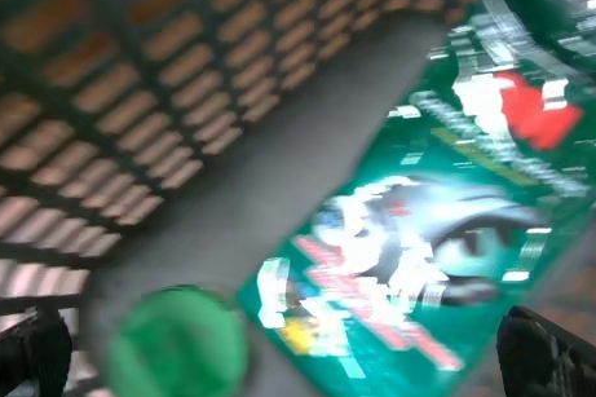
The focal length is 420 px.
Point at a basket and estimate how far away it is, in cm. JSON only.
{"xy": [3, 105], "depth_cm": 14.2}
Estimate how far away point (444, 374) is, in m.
0.233
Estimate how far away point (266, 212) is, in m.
0.300
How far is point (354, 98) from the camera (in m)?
0.319
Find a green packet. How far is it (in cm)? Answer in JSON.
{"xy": [428, 234], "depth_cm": 25.5}
